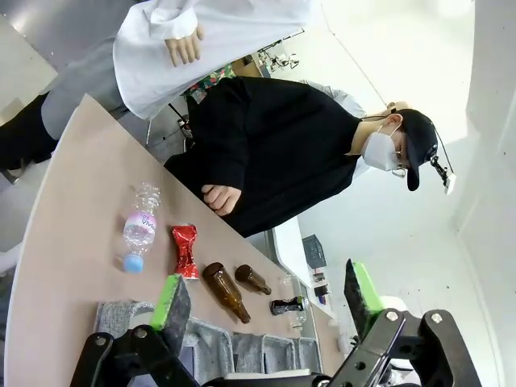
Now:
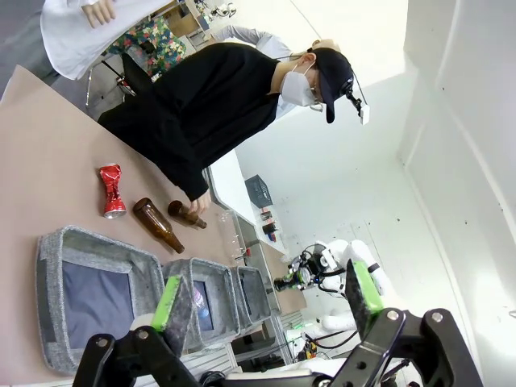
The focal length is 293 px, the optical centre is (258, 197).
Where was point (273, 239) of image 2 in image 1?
[323, 302]
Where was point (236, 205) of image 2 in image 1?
[295, 268]
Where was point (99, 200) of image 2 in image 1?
[169, 262]
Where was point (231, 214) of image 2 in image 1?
[293, 280]
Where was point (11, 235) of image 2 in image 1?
[65, 300]
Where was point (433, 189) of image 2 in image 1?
[486, 257]
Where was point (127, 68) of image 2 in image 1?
[192, 112]
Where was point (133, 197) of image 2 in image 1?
[204, 260]
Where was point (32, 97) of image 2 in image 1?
[101, 134]
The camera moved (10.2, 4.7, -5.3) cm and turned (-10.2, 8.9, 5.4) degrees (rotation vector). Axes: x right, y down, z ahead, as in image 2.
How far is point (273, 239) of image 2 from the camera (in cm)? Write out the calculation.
Match in image 1: (323, 302)
Lens distortion: too large to triangulate
Estimated depth ≈ 253.3 cm
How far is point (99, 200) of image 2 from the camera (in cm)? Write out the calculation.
Match in image 1: (169, 262)
Lens distortion: too large to triangulate
Estimated depth ≈ 59.7 cm
